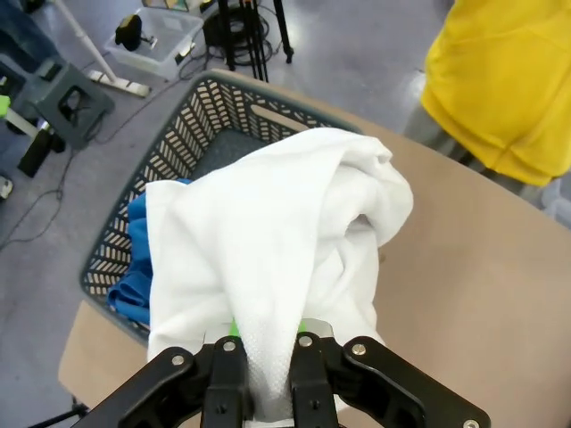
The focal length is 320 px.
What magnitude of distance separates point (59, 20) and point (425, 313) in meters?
3.229

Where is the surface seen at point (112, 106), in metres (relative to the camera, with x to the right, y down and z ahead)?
(-0.939, -0.635, 1.526)

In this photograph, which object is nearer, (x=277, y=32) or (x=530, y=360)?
(x=530, y=360)

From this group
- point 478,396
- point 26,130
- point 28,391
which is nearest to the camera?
point 478,396

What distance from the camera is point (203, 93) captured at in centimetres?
38.1

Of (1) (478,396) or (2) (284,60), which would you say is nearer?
(1) (478,396)

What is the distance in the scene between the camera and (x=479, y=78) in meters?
0.440

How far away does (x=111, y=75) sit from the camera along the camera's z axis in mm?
1471

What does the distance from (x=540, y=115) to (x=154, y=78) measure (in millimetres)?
1740

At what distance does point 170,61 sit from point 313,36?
778 millimetres

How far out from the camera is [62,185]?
144.9 centimetres

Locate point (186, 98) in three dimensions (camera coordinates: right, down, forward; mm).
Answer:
(-118, -149, 359)

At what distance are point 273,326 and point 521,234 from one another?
0.495m

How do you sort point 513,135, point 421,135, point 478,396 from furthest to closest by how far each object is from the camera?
1. point 421,135
2. point 513,135
3. point 478,396

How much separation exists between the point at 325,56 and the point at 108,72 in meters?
1.167

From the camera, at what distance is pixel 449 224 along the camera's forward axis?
1.413 ft

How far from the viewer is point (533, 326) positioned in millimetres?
387

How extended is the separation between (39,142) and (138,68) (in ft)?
2.393

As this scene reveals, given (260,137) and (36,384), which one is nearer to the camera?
(260,137)

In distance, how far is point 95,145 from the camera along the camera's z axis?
58.63 inches

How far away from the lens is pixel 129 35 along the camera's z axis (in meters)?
1.464

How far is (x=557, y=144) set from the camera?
41.2cm

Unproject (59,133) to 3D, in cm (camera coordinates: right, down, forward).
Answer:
(-112.9, -44.9, 130.9)
